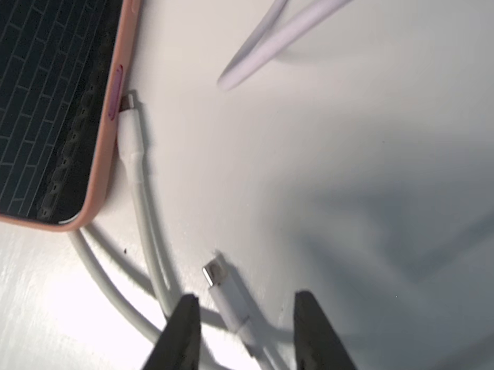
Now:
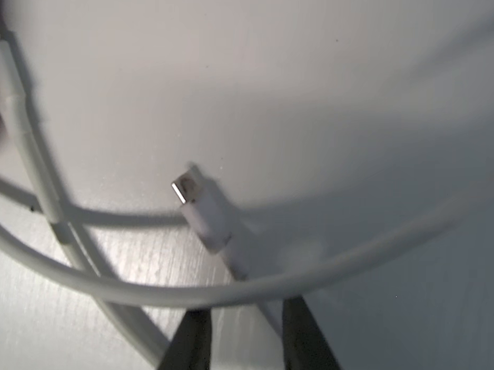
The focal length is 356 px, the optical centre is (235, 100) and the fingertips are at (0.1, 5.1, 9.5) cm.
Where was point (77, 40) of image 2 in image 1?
[187, 117]
